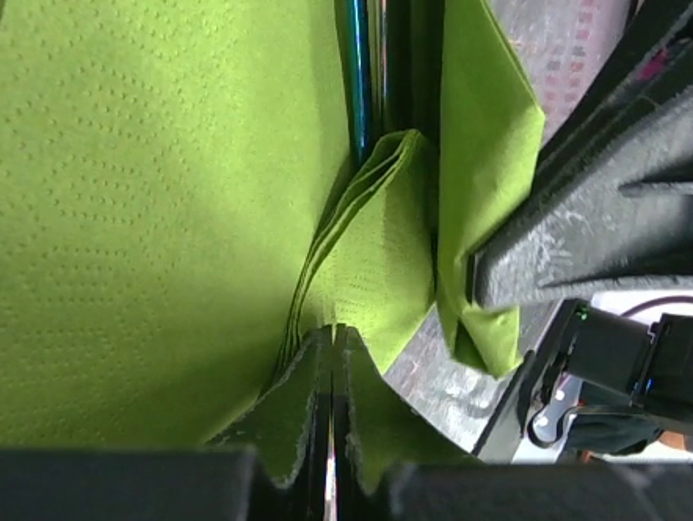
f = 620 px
Which is farther from the spot the photo was taken from, the napkin seen at column 143, row 168 or the blue utensil seen at column 355, row 11?

the blue utensil

Tell me how much more distant the surface at column 447, row 38 is than the surface at column 146, row 239. (Unit: cm) No need to be exact. Write numbers in words.

three centimetres

For this image, is the camera closer to the surface at column 181, row 196 or not, when compared with the surface at column 681, row 193? Reply YES or NO.

YES

Straight-line distance, the blue utensil seen at column 355, row 11 to the surface at column 353, row 397? (Unit: cm) No need to be exact. Write numbers in words.

seven centimetres

Tell me the distance between the camera and the surface at column 353, row 397. (Unit: cm) No need to be exact. Write numbers in words.

ten centimetres

